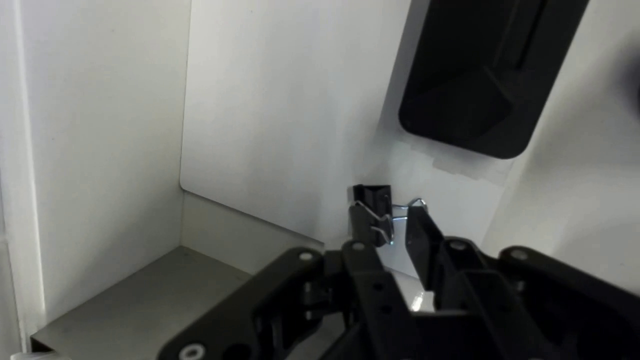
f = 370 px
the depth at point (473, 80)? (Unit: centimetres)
13.4
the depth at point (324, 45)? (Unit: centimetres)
19.7
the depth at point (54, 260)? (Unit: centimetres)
19.0
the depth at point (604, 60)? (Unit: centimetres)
16.1
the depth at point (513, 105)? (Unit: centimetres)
13.2
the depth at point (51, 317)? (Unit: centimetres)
19.9
